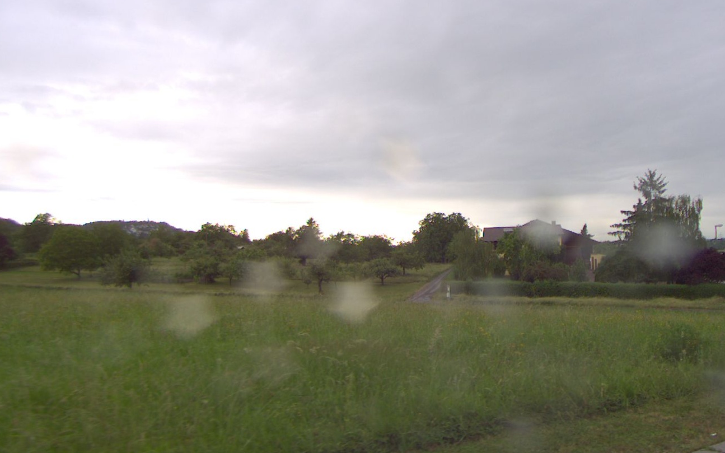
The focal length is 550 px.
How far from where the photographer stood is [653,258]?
59426mm

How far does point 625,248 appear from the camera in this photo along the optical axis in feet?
201

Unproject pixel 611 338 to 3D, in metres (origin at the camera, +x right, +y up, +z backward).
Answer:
(3.57, -1.54, -7.56)

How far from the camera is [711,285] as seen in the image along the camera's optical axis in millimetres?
55708

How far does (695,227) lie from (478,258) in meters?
26.9

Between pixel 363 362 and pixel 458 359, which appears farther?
pixel 458 359

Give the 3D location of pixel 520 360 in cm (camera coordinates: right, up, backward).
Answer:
(179, -146, -602)

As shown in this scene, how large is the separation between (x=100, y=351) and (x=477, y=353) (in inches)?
173

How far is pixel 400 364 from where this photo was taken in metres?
5.75

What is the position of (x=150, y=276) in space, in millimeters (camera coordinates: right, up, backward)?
(-30340, -7030, -82116)

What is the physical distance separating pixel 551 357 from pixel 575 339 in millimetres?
1508

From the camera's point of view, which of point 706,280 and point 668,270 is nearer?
point 706,280

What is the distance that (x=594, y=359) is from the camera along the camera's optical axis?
690cm

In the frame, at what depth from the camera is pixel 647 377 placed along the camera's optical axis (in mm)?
5801

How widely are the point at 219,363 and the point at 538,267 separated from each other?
2396 inches

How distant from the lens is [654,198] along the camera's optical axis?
60860 mm

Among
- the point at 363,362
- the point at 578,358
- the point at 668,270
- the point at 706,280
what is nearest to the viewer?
the point at 363,362

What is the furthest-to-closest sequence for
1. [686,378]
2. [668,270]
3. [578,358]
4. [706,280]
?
[668,270], [706,280], [578,358], [686,378]

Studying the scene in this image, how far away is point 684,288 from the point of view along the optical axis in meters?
56.7

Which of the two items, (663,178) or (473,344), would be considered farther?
(663,178)

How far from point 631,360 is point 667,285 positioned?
5845 centimetres

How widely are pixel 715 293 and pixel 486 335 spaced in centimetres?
5690

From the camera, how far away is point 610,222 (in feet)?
210
